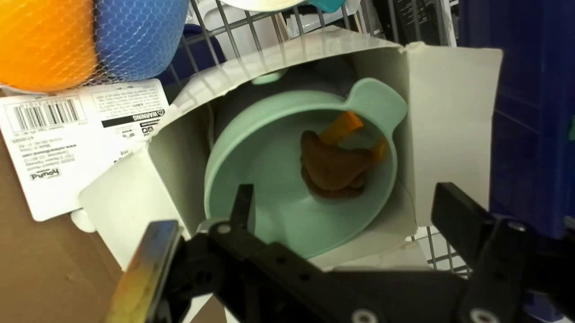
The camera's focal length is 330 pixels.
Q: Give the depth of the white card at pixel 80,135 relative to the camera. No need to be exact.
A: about 8 in
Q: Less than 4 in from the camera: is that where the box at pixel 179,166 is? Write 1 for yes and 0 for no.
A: 0
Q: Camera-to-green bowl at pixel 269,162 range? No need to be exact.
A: about 9 in
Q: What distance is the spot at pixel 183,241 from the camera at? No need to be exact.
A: about 4 in
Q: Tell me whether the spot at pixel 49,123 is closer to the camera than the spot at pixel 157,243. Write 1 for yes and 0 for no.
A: 0
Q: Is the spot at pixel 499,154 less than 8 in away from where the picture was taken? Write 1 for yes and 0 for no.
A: 0
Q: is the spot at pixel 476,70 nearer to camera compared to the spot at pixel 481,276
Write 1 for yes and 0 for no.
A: 0
